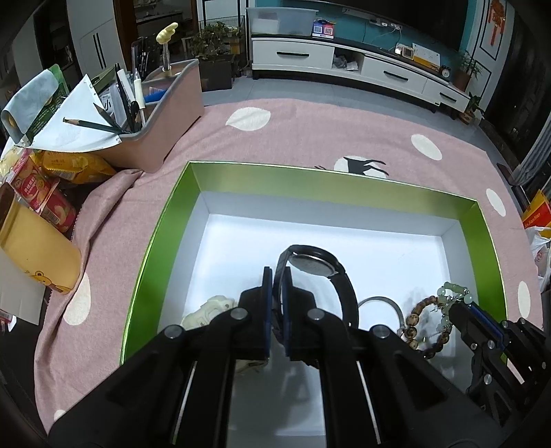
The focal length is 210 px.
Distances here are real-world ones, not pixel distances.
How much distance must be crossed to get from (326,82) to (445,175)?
1515 millimetres

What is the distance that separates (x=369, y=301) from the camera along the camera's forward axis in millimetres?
163

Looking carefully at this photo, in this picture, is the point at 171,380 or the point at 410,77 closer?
the point at 171,380

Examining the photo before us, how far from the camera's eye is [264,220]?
0.204 meters

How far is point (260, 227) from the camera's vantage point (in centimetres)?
20.1

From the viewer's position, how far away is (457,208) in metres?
0.151

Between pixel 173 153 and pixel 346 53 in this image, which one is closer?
pixel 173 153

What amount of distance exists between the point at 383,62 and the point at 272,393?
6.036 feet

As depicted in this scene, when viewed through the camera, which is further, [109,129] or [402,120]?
[402,120]

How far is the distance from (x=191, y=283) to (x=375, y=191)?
0.566ft

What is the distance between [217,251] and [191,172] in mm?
75

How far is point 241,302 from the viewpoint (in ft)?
0.293

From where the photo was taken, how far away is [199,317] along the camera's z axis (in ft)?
0.388

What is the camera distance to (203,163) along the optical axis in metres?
0.149

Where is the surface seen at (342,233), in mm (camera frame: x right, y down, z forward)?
(65, 14, 199)

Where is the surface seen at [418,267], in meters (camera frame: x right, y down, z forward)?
(0.148, 0.051, 0.179)

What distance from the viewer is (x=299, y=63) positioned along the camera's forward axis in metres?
1.258
